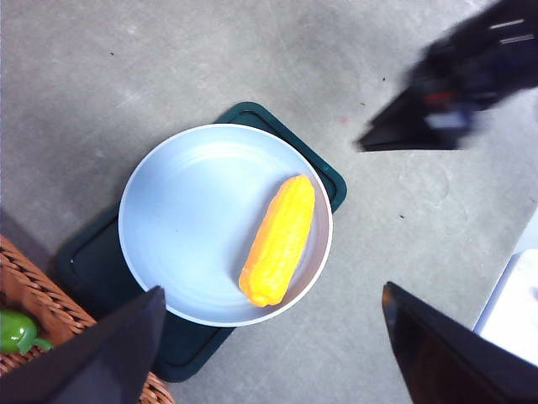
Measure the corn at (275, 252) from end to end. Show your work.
Physical span ≈ 14.0 cm
Edge pixels: (255, 304), (306, 175)
Apparent span = √((306 − 255)² + (304 − 175)²) = 139 px
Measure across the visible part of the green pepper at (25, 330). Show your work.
Physical span ≈ 2.8 cm
Edge pixels: (25, 315), (25, 353)
Apparent span = 353 − 315 = 38 px
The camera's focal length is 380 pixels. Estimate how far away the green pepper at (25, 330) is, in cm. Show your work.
Depth = focal length × physical span ÷ apparent span = 380 × 2.8 ÷ 38 = 28.0 cm
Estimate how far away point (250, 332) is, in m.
0.361
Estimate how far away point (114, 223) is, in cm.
36.8
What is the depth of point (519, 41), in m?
0.228
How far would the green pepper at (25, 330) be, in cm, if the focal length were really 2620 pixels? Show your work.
Depth = focal length × physical span ÷ apparent span = 2620 × 2.8 ÷ 38 = 193.1 cm
